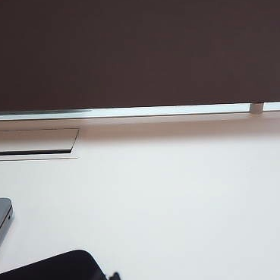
Query: Tell me how far into the scene the spot at (232, 32) sits, measured from the camera. (Unit: inches)
Result: approx. 21.8 inches
Query: What's the z-distance of the spot at (112, 13) from the camera, in inches?
Result: approx. 21.1 inches
Query: How far does the spot at (106, 131) lie from the point of view of this shot, in inches?
Result: approx. 22.8 inches
Query: What's the depth of the spot at (112, 124) in this frame, in inches?
Result: approx. 23.9 inches
Query: Tell me which of the spot at (29, 174) and the spot at (205, 246) is more distant from the lens.
Result: the spot at (29, 174)
Query: Find the depth of the spot at (62, 57). (Unit: inches)
Result: approx. 22.4 inches
Query: Measure the straight-line distance from the spot at (112, 124) to the spot at (106, 131). (Unit: inches)
Result: approx. 1.2 inches
Query: Now find how far the spot at (112, 13) is from the spot at (29, 174). (Unit: inches)
Result: approx. 10.8 inches
